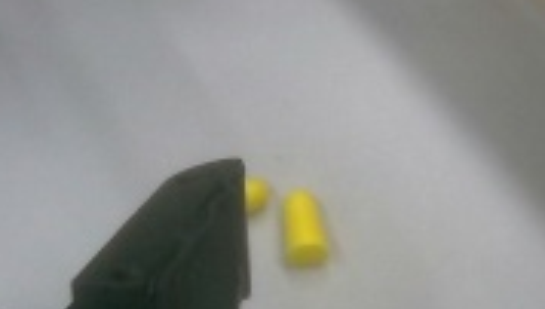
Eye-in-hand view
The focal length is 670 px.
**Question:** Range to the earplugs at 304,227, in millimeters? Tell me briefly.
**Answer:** Estimated at 201 mm.

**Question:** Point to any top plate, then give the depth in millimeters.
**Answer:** This photo doesn't show any top plate.

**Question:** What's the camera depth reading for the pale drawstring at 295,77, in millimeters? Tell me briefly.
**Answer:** I don't see the pale drawstring anywhere in the frame.

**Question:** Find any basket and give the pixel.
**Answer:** I can't see the basket here.

